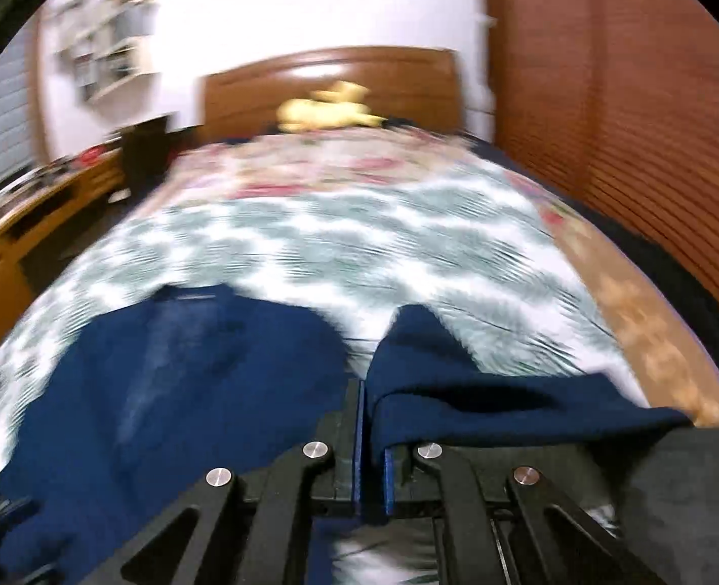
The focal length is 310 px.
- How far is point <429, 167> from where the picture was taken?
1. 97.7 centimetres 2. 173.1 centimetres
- 1
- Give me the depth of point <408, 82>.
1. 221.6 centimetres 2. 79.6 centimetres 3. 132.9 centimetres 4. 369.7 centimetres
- 3
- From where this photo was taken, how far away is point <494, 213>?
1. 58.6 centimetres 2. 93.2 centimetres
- 1
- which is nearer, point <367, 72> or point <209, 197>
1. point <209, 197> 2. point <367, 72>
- 1
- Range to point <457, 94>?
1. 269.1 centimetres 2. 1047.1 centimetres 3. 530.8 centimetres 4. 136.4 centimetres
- 4
